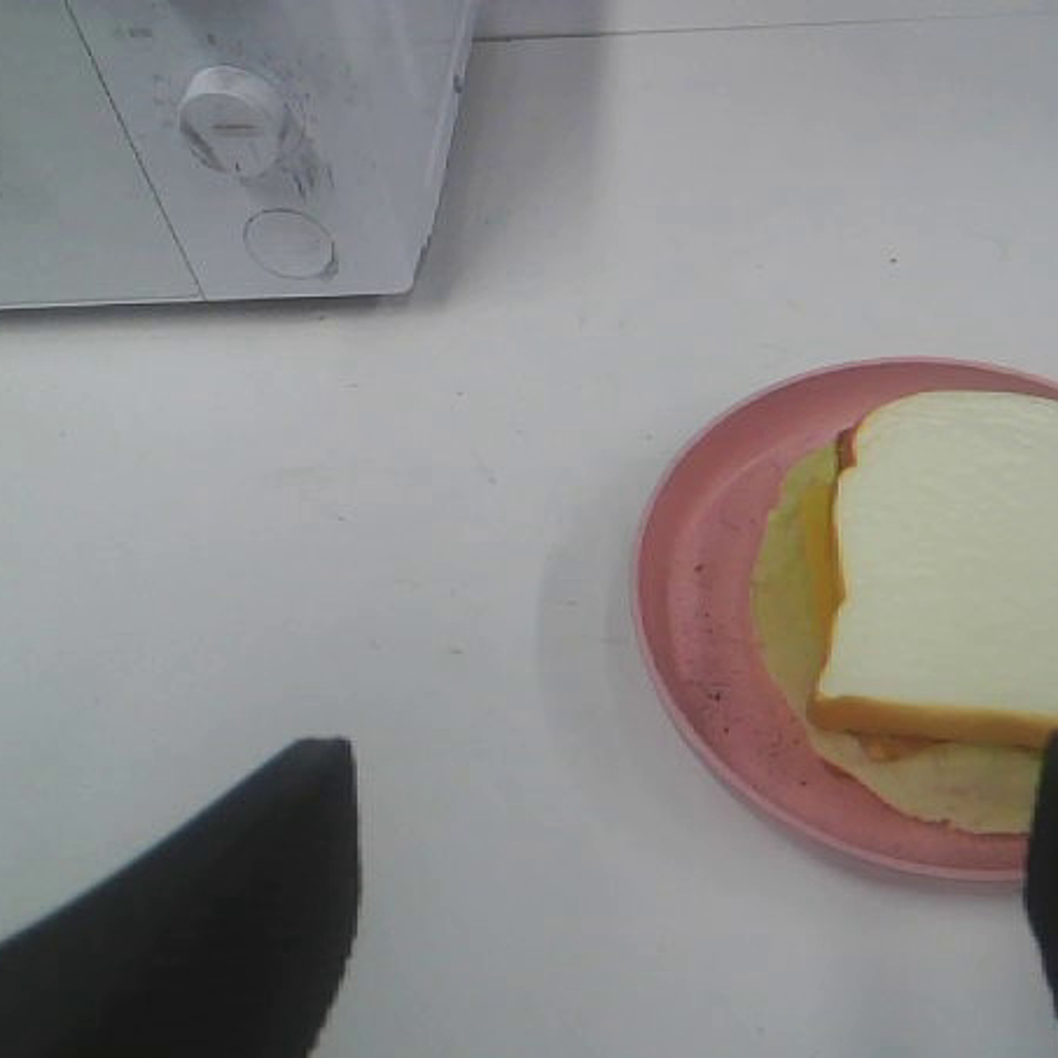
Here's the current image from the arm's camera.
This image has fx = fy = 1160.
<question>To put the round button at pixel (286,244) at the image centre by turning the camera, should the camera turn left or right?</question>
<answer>left</answer>
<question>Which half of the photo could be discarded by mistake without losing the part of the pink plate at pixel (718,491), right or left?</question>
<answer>left</answer>
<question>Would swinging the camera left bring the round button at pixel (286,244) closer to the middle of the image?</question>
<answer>yes</answer>
